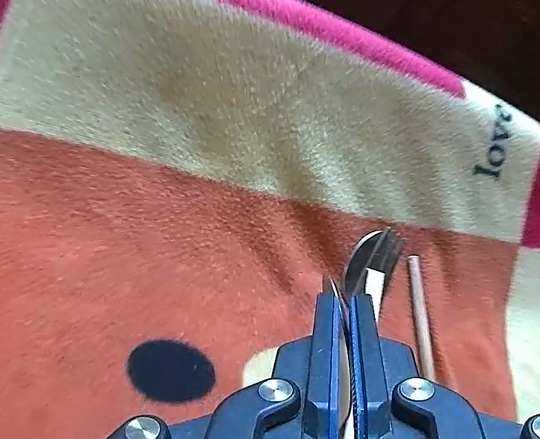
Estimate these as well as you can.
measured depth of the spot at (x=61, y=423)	14.0 centimetres.
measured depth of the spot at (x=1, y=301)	14.7 centimetres.
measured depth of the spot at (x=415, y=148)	22.7 centimetres.
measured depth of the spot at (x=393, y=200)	22.8 centimetres.
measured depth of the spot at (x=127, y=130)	18.4 centimetres.
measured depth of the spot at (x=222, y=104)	19.4 centimetres.
